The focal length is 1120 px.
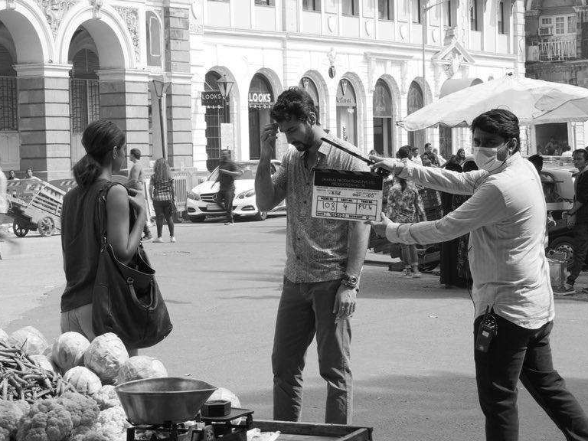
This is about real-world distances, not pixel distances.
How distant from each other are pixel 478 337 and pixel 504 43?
5574 centimetres

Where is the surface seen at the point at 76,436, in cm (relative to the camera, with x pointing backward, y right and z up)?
(-383, -74, -74)

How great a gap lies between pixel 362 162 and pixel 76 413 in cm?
239

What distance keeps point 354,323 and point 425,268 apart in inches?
209

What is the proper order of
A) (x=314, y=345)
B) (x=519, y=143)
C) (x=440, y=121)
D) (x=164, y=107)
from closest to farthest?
(x=519, y=143), (x=314, y=345), (x=440, y=121), (x=164, y=107)

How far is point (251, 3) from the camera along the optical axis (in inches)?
1669

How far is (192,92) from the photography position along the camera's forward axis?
3961 cm

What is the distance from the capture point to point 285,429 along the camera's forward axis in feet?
13.8

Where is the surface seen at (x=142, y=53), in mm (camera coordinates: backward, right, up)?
(-36217, -4920, 5416)

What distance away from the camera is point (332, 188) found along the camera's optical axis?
5542mm

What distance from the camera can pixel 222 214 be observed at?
30.1 metres

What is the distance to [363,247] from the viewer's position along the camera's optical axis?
572 cm

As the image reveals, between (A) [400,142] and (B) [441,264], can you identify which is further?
(A) [400,142]

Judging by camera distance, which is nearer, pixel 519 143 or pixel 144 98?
pixel 519 143

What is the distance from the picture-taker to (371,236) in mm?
16955

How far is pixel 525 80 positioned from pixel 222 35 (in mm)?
24446

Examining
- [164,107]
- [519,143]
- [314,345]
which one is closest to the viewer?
[519,143]

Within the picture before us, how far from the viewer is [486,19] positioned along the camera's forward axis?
5764 cm

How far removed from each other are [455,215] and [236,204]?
24525 mm

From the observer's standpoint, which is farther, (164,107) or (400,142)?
(400,142)

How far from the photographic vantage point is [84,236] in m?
5.77

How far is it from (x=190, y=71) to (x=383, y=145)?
601 inches

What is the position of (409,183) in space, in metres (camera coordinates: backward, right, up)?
(-16.18, 1.67, 0.54)
